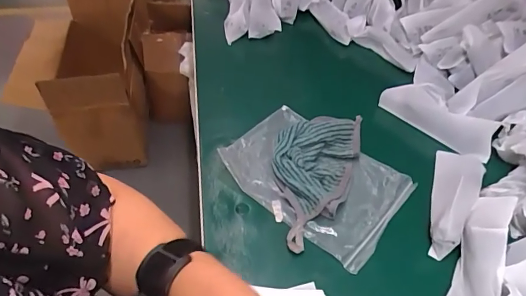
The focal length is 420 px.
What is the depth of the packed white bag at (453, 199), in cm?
47.8
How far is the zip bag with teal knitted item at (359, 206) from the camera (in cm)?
49.6
